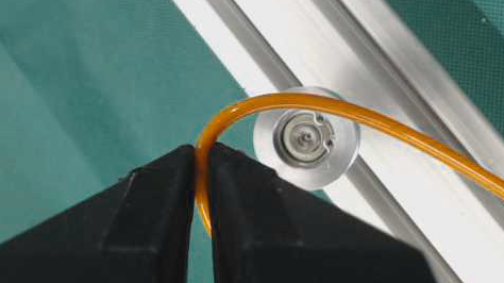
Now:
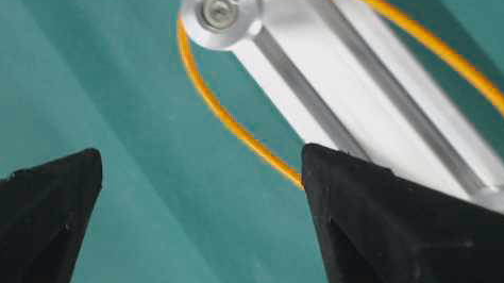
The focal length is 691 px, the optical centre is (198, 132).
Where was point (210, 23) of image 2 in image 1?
[291, 154]
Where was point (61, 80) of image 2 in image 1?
[79, 177]
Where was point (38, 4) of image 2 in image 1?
[50, 85]
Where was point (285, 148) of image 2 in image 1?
hidden
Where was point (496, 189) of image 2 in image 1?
out of view
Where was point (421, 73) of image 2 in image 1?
out of view
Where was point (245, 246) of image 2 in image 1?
out of view
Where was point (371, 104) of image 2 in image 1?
[490, 246]
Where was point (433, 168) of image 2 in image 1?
out of view
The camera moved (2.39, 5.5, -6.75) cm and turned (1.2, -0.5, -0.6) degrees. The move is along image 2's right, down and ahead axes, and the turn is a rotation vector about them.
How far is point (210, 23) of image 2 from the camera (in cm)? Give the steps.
Match in image 1: (291, 154)
Lens distortion: small
With the camera's turn undone = (291, 154) rotated by (-1.2, 0.5, 0.6) degrees = (297, 170)
Shift in y = 170 - 23 = 147 px
Pixels from centre = 170 - 132 = 38 px
Depth = (focal length · move down - pixels from centre · move ahead) / shift = (691 · 5.5 - 38 · (-6.75)) / 147 = (3800.5 - (-256.5)) / 147 = 4057 / 147 = 27.6 cm
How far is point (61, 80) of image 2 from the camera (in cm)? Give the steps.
Match in image 1: (79, 177)
Lens distortion: small
With the camera's turn undone = (79, 177) rotated by (-1.2, 0.5, 0.6) degrees = (84, 190)
Shift in y = 190 - 80 = 110 px
Pixels from centre = 190 - 132 = 58 px
Depth = (focal length · move down - pixels from centre · move ahead) / shift = (691 · 5.5 - 58 · (-6.75)) / 110 = (3800.5 - (-391.5)) / 110 = 4192 / 110 = 38.1 cm
